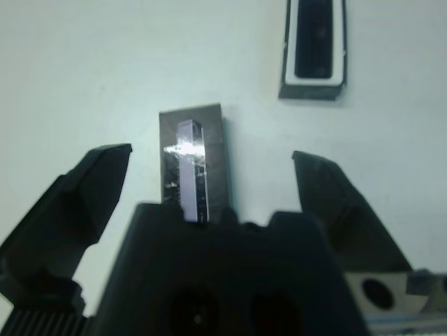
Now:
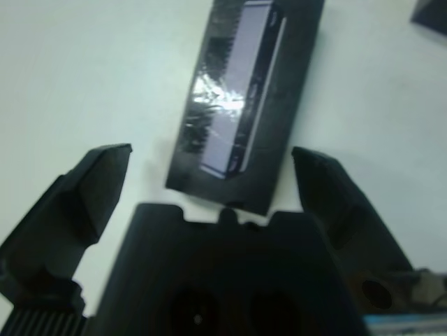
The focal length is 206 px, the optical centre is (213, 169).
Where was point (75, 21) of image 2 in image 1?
[80, 152]
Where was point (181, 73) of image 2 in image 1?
[156, 168]
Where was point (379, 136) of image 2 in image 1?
[284, 173]
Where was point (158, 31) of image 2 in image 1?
[136, 146]
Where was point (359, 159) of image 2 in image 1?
[278, 191]
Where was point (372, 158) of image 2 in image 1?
[285, 188]
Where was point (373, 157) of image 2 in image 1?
[286, 187]
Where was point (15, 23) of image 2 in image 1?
[33, 161]
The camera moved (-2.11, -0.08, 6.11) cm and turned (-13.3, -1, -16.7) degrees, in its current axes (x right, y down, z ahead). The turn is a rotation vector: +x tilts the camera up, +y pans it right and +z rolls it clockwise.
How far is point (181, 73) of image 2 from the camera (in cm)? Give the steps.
In image 1: (156, 168)
Lens distortion: small
With the camera's turn undone = (156, 168) rotated by (13.3, 1, 16.7) degrees = (168, 103)
Parallax in y = 103 - 73 = 30 px
Pixels from centre = 103 - 169 = -66 px
Depth = (focal length * move down - pixels from centre * move ahead) / parallax = (206 * (-0.08) - (-66) * 6.11) / 30 = (-16.48 - (-403.26)) / 30 = 386.78 / 30 = 12.9 cm
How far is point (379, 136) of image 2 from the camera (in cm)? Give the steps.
In image 1: (284, 173)
Lens distortion: small
With the camera's turn undone = (284, 173) rotated by (13.3, 1, 16.7) degrees = (292, 147)
Parallax in x = 292 - 379 = -87 px
Pixels from centre = 292 - 213 = 79 px
Depth = (focal length * move right - pixels from centre * move ahead) / parallax = (206 * (-2.11) - 79 * 6.11) / (-87) = (-434.66 - 482.69) / (-87) = -917.35 / (-87) = 10.5 cm
